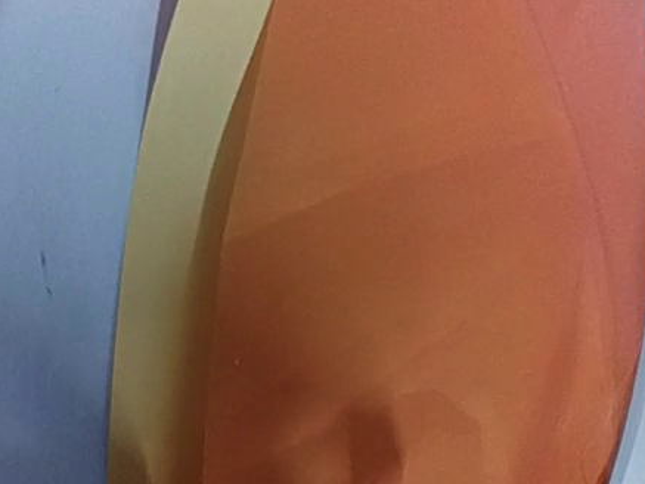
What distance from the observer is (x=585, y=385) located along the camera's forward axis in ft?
0.677

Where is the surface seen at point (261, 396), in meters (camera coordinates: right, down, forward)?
(-0.013, 0.033, 0.105)

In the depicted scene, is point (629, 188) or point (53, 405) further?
point (629, 188)

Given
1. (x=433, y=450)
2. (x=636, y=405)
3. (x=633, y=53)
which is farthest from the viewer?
(x=636, y=405)

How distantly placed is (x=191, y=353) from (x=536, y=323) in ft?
0.424

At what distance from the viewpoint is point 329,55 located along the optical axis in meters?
0.113

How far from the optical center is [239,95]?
0.329 ft

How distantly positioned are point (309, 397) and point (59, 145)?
0.076 metres

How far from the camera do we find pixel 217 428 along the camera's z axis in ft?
0.323

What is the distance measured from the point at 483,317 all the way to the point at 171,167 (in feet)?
0.344

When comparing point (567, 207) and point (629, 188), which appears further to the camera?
point (629, 188)

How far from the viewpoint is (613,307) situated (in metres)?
0.223

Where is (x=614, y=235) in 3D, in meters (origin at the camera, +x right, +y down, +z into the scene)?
(0.144, -0.005, 0.219)

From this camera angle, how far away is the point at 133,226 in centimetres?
8.9

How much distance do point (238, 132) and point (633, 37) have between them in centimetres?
26.8

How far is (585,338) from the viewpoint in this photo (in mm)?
202

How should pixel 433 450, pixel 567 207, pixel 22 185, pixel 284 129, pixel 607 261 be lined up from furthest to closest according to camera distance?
pixel 607 261
pixel 567 207
pixel 433 450
pixel 284 129
pixel 22 185

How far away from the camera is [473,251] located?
0.146m

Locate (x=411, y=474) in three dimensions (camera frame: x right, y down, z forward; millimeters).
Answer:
(26, 67, 134)

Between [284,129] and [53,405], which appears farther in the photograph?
[284,129]

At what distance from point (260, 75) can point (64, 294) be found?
0.059 meters

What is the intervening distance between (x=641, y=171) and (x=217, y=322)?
0.257 meters

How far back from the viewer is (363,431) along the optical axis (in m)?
0.122
